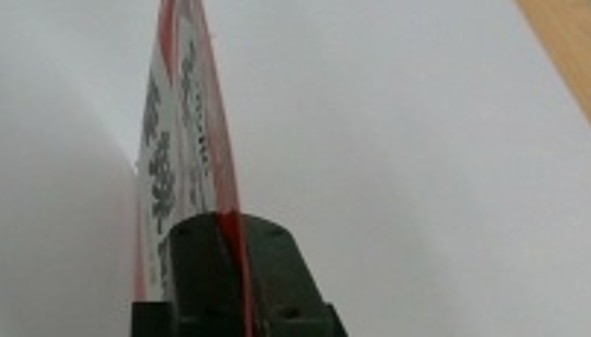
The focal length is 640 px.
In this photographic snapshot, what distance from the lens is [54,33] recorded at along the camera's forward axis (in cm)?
32.1

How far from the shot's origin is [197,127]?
11.3 centimetres

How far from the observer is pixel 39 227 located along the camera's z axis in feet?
0.90

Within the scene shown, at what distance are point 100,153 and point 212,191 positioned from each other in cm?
21.0

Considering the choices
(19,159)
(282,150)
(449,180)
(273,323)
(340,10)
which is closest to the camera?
(273,323)

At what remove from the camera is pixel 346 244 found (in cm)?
32.9

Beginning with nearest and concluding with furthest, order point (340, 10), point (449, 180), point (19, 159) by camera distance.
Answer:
point (19, 159) → point (449, 180) → point (340, 10)

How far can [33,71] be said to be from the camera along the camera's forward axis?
12.11 inches

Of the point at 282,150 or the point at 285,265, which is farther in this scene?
the point at 282,150

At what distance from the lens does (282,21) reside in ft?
1.24

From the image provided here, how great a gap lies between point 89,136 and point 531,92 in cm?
26.4

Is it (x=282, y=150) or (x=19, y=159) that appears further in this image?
(x=282, y=150)

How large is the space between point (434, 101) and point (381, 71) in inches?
1.35

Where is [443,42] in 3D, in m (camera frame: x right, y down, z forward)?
(0.084, -0.074, 0.411)

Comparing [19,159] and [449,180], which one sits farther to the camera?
[449,180]

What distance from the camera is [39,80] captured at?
0.31m

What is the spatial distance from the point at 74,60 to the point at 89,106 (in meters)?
0.03

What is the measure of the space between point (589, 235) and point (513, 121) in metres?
0.08

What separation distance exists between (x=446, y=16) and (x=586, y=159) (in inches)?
4.62

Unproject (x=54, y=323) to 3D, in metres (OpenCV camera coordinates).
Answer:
(-0.104, 0.067, 0.257)

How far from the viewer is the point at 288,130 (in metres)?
0.35

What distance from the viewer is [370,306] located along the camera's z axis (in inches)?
12.57

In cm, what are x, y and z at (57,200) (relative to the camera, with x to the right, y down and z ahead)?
(-11.1, 1.4, 28.3)
